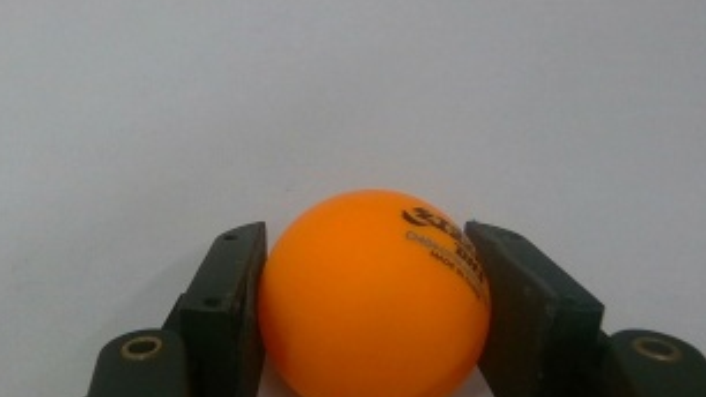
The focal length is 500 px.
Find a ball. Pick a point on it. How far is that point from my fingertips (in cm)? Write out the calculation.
Where the fingertips would meet: at (358, 267), depth ≈ 11.2 cm
Ball: at (374, 303), depth ≈ 6.5 cm
Ahead = object depth - fingertip depth = 6.5 - 11.2 = -4.7 cm
Right of the fingertips ≈ -0.2 cm
Down from the fingertips ≈ 0.4 cm
Straight-line distance = √(ahead² + right² + down²) = √((-4.7)² + (-0.2)² + 0.4²) = 4.7 cm
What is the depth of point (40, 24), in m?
0.162
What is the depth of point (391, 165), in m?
0.132
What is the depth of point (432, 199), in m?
0.126
